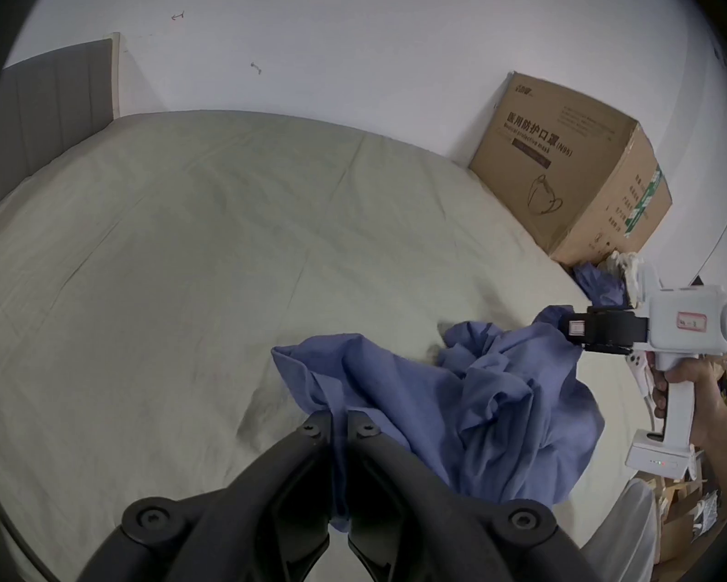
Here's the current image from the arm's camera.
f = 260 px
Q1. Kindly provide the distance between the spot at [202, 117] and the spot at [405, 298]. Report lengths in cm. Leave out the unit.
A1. 84

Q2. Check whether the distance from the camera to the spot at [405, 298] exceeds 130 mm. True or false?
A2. True.

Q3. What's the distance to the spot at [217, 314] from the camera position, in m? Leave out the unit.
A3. 0.21

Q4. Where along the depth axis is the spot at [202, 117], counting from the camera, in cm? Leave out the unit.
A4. 59

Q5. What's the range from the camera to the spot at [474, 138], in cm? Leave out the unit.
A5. 94

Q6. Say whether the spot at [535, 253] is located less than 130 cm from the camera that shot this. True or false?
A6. True.

